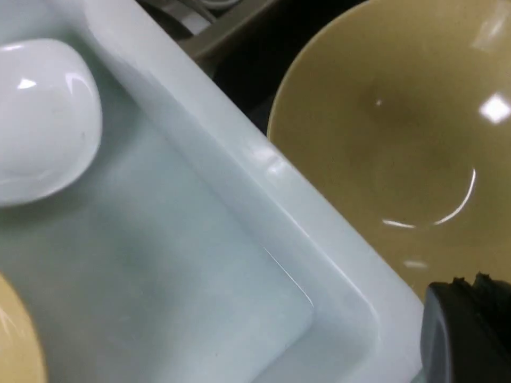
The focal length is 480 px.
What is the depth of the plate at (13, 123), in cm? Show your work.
Physical size ~ 12.6 cm
Edge pixels: (23, 41), (23, 204)
Apparent size = 204 - 41 = 163 px
Distance from the camera = focal length * physical size / apparent size = 480 * 12.6 / 163 = 37.1 cm
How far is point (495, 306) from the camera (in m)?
0.101
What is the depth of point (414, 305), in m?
0.213
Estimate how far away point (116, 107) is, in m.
0.394
